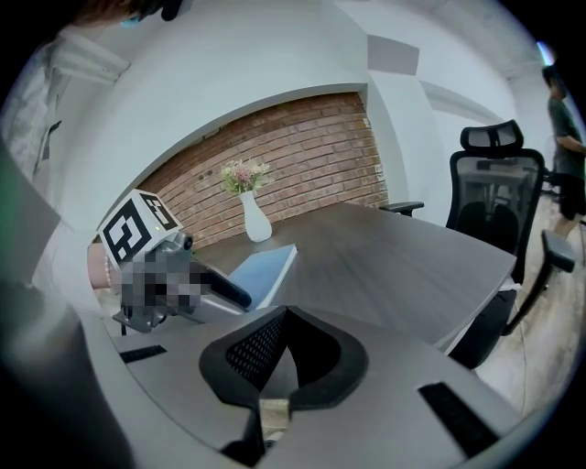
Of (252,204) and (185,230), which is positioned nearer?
(252,204)

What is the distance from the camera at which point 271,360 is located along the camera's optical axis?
7.9 cm

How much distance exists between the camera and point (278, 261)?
1.027ft

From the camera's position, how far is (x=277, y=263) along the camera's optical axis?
307mm

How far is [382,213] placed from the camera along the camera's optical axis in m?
0.40

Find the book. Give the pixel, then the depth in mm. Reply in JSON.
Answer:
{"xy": [266, 267], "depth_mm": 306}

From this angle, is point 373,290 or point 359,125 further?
point 359,125

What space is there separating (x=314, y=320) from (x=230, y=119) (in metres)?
0.96

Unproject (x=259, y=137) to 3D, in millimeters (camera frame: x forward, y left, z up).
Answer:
(710, 177, 593)

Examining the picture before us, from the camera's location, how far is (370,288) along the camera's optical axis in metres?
0.17

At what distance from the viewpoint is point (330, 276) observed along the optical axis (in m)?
0.22

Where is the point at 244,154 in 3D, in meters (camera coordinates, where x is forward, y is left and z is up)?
(0.738, 0.273, 0.500)

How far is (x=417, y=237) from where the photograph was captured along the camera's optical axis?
21.6 cm

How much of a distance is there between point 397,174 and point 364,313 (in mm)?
875

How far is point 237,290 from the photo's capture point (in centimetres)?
18.6

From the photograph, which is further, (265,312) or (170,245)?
(170,245)

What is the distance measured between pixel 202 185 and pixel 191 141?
0.950 feet

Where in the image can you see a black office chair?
(490, 193)

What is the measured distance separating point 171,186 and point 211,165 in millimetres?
359
